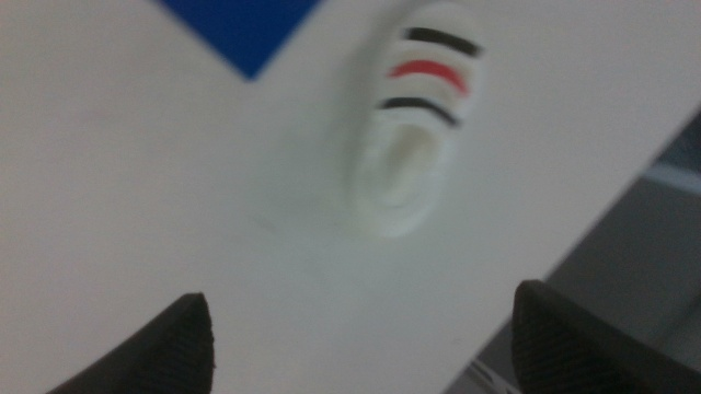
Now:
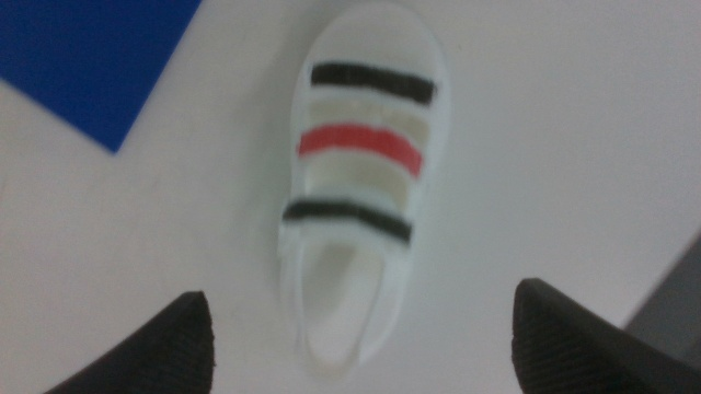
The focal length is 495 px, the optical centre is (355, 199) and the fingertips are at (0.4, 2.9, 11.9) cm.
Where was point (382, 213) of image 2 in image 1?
[442, 109]
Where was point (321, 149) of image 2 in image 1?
[407, 73]
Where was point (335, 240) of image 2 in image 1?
[412, 122]
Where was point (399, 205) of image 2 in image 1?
[452, 108]
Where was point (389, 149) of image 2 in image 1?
[449, 76]
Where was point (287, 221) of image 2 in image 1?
[383, 110]
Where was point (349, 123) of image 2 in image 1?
[428, 60]
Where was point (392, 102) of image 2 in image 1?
[454, 53]
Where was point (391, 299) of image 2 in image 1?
[430, 193]
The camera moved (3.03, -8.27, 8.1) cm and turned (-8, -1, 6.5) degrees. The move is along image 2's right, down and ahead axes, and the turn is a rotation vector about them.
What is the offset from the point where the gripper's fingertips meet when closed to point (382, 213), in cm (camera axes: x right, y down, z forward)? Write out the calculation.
Same point in image 1: (442, 109)
Lens distortion: small
With the camera's turn undone = (442, 109) rotated by (8, 1, -6.5) degrees = (439, 25)
Disparity in y = 25 − 213 = -188 px
Pixels from centre = 25 − 199 = -174 px
Depth = (focal length × move down − pixels from centre × move ahead) / disparity = (495 × (-8.27) − (-174) × 8.1) / (-188) = (-4093.65 − (-1409.4)) / (-188) = -2684.25 / (-188) = 14.3 cm
Right of the camera = (x − centre x) × depth / focal length = (382 − 355) × 14.3 / 495 = 0.8 cm
Down from the camera = (y − centre y) × depth / focal length = (213 − 199) × 14.3 / 495 = 0.4 cm
Offset = (right, down, depth) − fingertips = (0.8, 0.4, 14.3) − (0.4, 2.9, 11.9) = (0.4, -2.5, 2.4) cm
Between the fingers? no
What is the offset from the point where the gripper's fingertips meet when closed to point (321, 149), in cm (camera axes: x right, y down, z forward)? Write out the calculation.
Same point in image 1: (407, 73)
Lens distortion: small
With the camera's turn undone = (407, 73) rotated by (8, 1, -6.5) degrees = (399, -10)
Disparity in y = -10 − 149 = -159 px
Pixels from centre = -10 − 199 = -209 px
Depth = (focal length × move down − pixels from centre × move ahead) / disparity = (495 × (-8.27) − (-209) × 8.1) / (-159) = (-4093.65 − (-1692.9)) / (-159) = -2400.75 / (-159) = 15.1 cm
Right of the camera = (x − centre x) × depth / focal length = (321 − 355) × 15.1 / 495 = -1.0 cm
Down from the camera = (y − centre y) × depth / focal length = (149 − 199) × 15.1 / 495 = -1.5 cm
Offset = (right, down, depth) − fingertips = (-1.0, -1.5, 15.1) − (0.4, 2.9, 11.9) = (-1.4, -4.4, 3.2) cm
Between the fingers? no
